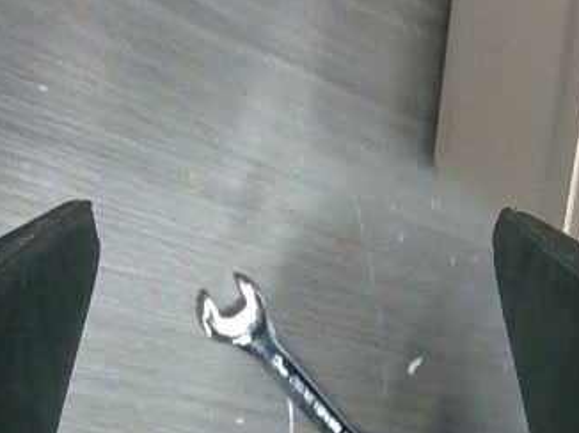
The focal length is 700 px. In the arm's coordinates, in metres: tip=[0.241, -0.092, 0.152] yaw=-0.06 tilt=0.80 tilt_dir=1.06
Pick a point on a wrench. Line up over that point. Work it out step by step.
Wrench: pixel (242, 325)
Going straight down, the gripper lands at: (149, 124)
Error right in the picture ≈ 0.040 m
Error up in the picture ≈ -0.093 m
Picture right, in the arm's axes = (cos(yaw), sin(yaw)) = (cos(-0.06), sin(-0.06)) = (0.998, -0.060)
Picture up, in the arm's axes = (-sin(yaw), cos(yaw)) = (0.060, 0.998)
Move = error right · picture right + error up · picture up = 0.040 · (0.998, -0.060) + (-0.093) · (0.060, 0.998) = (0.034, -0.095) m
Target = tip + move = (0.241, -0.092) + (0.034, -0.095) = (0.275, -0.187) m
Length of the move = √(0.034² + (-0.095)²) = 0.101 m
Lined up already (within 0.02 m)? 0.101 ≥ 0.02, so no
